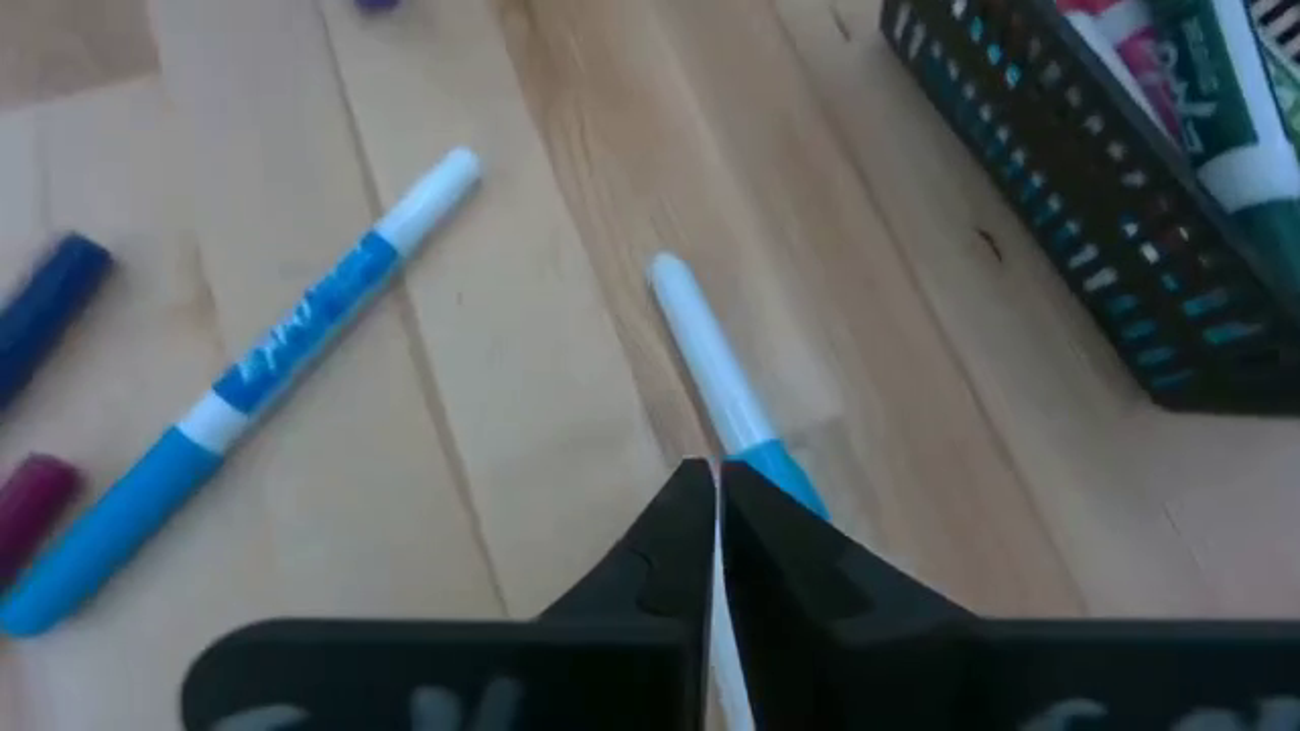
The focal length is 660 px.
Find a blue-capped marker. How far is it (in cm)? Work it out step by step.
Pixel: (752, 443)
Opposite edges: (705, 406), (747, 382)
Apparent size = √((747 − 705)² + (406 − 382)²) = 48 px
Actual size ≈ 1.1 cm
Depth = focal length × actual size / apparent size = 660 × 1.1 / 48 = 15.1 cm
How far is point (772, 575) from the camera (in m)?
0.073
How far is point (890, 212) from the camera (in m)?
0.174
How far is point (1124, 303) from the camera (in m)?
0.149
